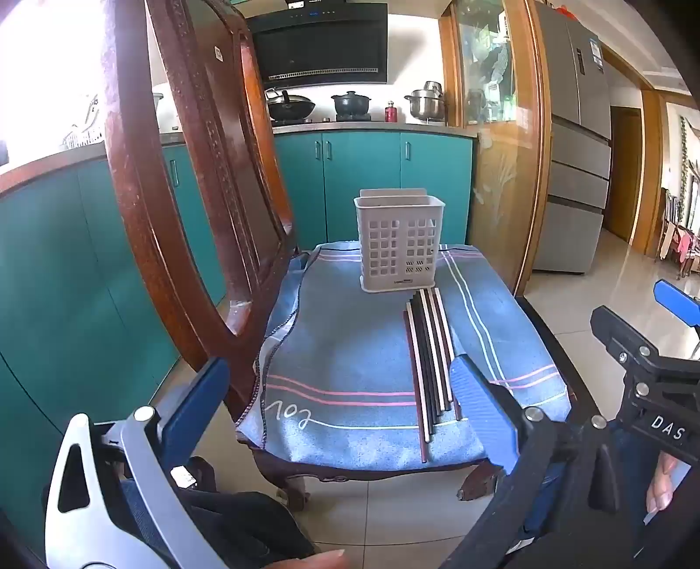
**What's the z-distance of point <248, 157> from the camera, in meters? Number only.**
0.348

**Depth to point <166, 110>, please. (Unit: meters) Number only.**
0.721

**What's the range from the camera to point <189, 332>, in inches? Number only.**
6.7

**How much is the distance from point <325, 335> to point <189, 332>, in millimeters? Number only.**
221

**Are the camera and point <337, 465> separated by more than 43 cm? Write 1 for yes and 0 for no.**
0

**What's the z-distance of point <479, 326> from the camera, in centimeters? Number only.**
35.5

